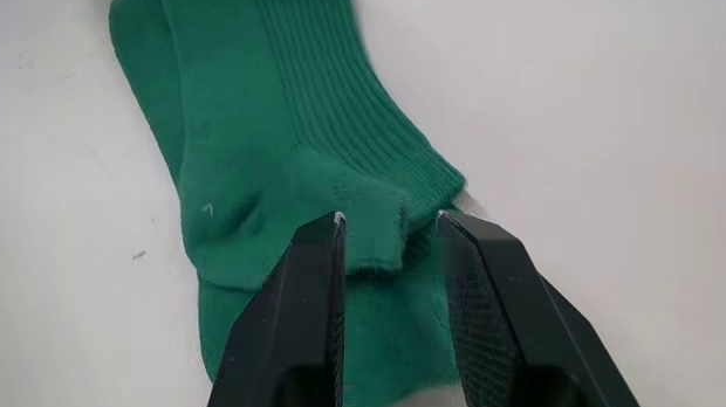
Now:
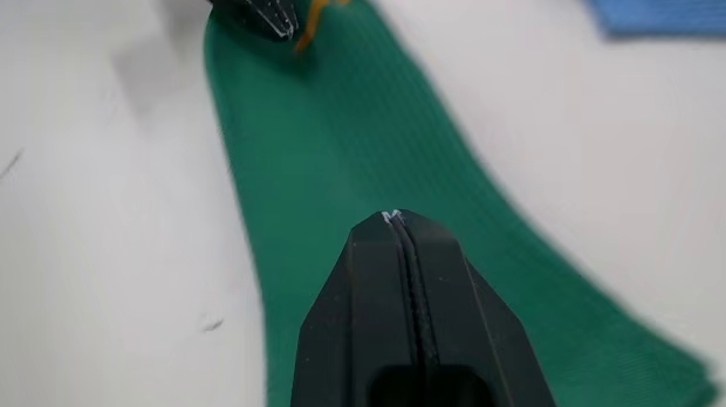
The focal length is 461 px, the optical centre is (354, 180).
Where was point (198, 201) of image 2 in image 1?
[117, 159]
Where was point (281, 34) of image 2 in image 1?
moved
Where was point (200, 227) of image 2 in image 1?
[122, 180]
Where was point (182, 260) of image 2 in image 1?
[109, 208]
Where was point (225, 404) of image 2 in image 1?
[154, 311]
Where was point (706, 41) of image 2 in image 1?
out of view
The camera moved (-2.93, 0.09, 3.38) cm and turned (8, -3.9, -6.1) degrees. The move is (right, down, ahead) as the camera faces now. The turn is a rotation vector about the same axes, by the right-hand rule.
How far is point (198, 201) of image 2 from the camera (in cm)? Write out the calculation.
Same point in image 1: (117, 159)
Lens distortion: small
With the camera's turn undone = (117, 159) rotated by (-8, 3.9, 6.1) degrees = (155, 200)
Shift in x = 155 − 198 = -43 px
Pixels from centre = 155 − 354 = -199 px
Depth = (focal length × move right − pixels from centre × move ahead) ÷ shift = (461 × (-2.93) − (-199) × 3.38) ÷ (-43) = (-1350.73 − (-672.62)) ÷ (-43) = -678.11 ÷ (-43) = 15.8 cm
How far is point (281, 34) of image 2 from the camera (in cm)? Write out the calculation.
Same point in image 1: it moved, so can't triangulate
Depth ≈ 16.6 cm
